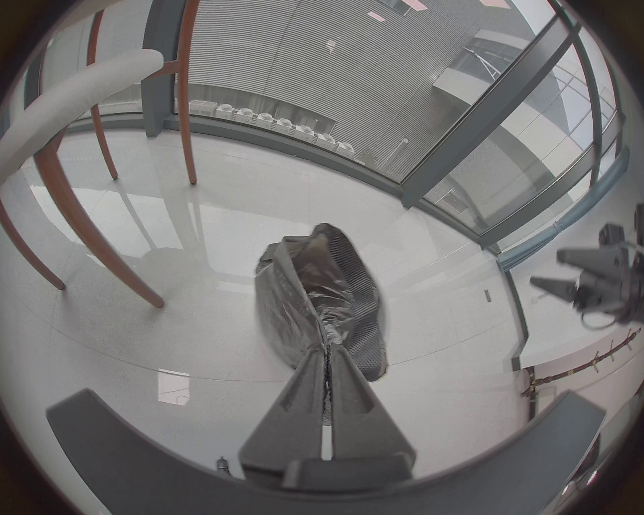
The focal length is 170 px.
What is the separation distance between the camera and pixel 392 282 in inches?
25.78

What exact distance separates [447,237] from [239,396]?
1.503 metres

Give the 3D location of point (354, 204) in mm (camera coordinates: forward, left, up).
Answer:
(785, -153, 251)

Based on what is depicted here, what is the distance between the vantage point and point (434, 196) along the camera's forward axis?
1.105 metres

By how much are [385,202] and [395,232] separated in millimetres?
226

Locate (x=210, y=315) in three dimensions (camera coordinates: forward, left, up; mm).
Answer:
(347, 256, -132)

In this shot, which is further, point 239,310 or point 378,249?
point 378,249

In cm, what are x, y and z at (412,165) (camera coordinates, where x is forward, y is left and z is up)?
(91.1, -55.4, 56.7)

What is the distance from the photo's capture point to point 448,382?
530mm

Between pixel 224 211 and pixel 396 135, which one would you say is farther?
pixel 396 135

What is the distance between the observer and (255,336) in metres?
0.370

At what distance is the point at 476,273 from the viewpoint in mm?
1154

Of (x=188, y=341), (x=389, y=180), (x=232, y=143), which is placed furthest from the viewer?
(x=389, y=180)

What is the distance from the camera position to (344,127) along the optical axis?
73.2 cm

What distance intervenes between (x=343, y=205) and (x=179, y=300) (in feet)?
2.249

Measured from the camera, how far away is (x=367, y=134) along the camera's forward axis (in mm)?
766

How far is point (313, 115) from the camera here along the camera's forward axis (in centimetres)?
67.5

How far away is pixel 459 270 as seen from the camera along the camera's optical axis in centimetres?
100.2

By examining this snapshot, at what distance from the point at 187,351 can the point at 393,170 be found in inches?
48.33

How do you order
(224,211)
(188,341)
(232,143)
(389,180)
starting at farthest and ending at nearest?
(389,180)
(232,143)
(224,211)
(188,341)

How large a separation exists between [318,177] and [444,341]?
95.1 centimetres

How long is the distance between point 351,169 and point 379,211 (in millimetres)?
276

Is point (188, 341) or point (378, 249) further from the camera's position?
point (378, 249)
